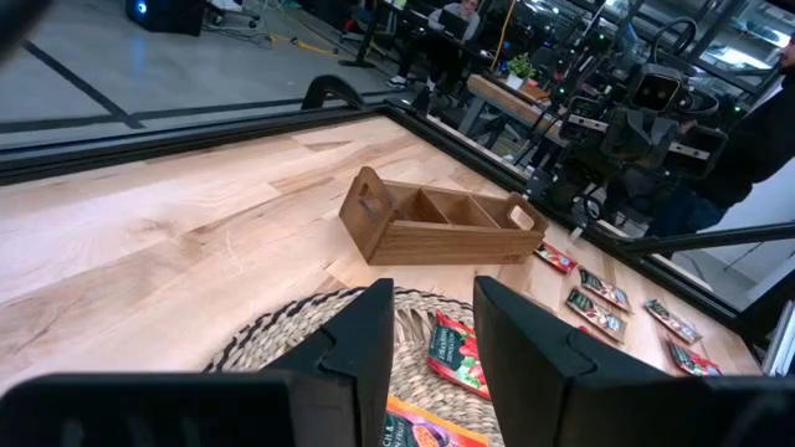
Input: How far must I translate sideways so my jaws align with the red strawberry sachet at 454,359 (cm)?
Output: right 3.0 cm
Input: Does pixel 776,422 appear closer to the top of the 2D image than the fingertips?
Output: no
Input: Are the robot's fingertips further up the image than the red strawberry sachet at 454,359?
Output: yes
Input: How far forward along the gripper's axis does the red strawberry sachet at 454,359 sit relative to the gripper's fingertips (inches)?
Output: 6.2 in
